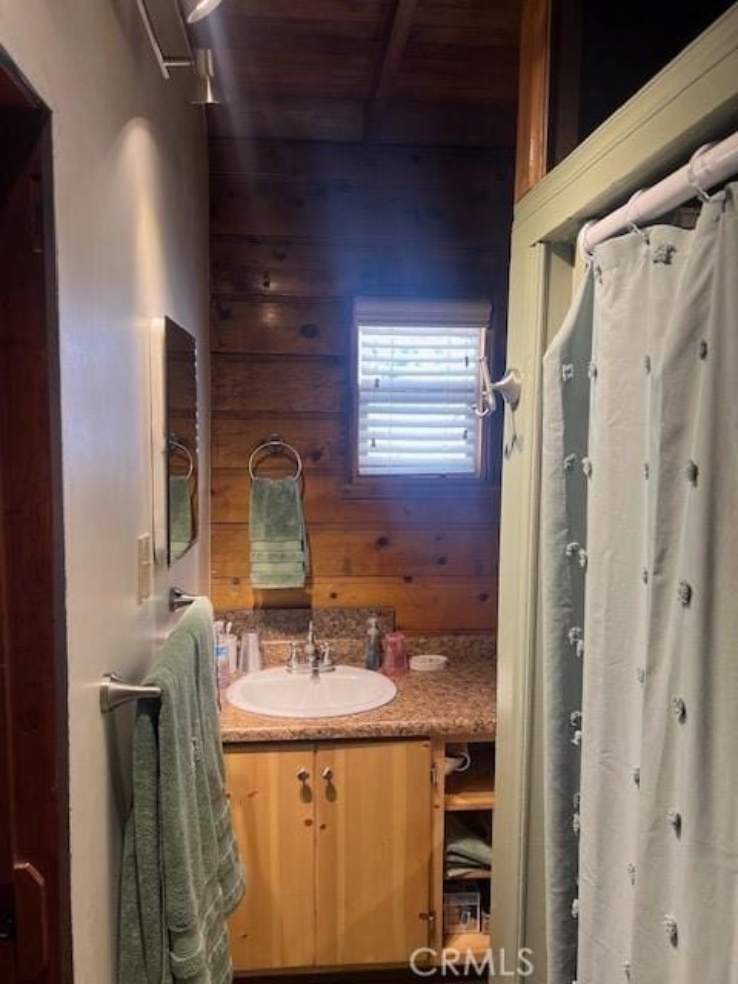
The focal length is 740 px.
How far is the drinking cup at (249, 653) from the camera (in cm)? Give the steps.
Opposite edges: (249, 631), (249, 673)
Actual size ≈ 13.7 cm
Apparent size = 673 − 631 = 42 px
Distance from the camera = focal length × actual size / apparent size = 740 × 13.7 / 42 = 241.4 cm
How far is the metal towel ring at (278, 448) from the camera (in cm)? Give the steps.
Opposite edges: (247, 462), (303, 462)
Actual size ≈ 18.6 cm
Apparent size = 303 − 247 = 56 px
Distance from the camera = focal length × actual size / apparent size = 740 × 18.6 / 56 = 245.8 cm
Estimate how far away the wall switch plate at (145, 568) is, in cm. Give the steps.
Opposite edges: (144, 533), (145, 601)
Actual size ≈ 12.6 cm
Apparent size = √((145 − 144)² + (601 − 533)²) = 68 px
Distance from the camera = focal length × actual size / apparent size = 740 × 12.6 / 68 = 137.1 cm
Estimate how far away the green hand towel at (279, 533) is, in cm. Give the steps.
Opposite edges: (277, 478), (279, 590)
Actual size ≈ 35.9 cm
Apparent size = √((279 − 277)² + (590 − 478)²) = 112 px
Distance from the camera = focal length × actual size / apparent size = 740 × 35.9 / 112 = 237.2 cm
